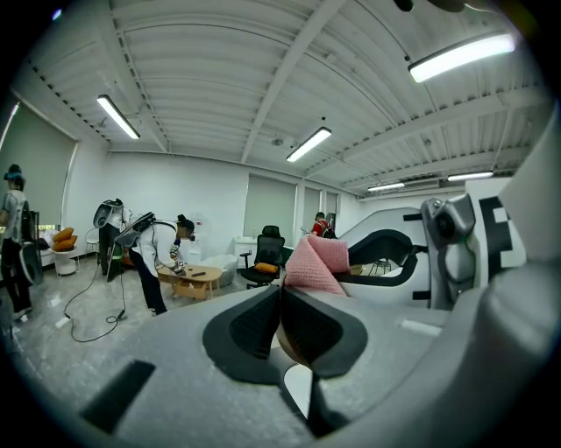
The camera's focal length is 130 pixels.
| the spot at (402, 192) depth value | 344cm |
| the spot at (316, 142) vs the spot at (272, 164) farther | the spot at (272, 164) |
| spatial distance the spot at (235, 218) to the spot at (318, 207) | 272cm |
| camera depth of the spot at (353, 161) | 282cm |
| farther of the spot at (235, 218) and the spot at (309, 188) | the spot at (309, 188) |
